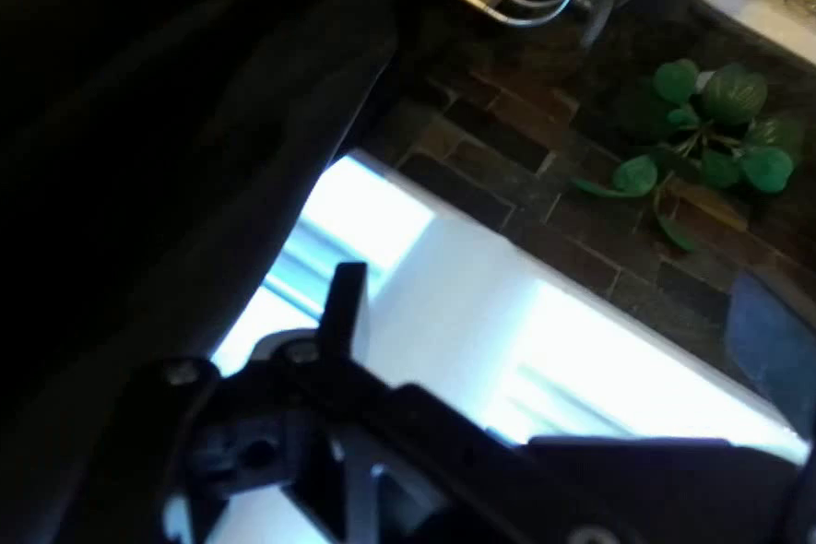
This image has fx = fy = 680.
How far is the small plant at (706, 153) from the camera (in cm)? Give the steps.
Actual size ≈ 15.7 cm
Endpoints: (618, 101), (775, 193)
Size in the image = sqrt((775 - 618)^2 + (193 - 101)^2) = 182 px
Distance = focal length * actual size / size in the image = 680 * 15.7 / 182 = 58.7 cm
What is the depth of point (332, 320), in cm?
12.9
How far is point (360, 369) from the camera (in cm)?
10.9
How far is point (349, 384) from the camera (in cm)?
10.4
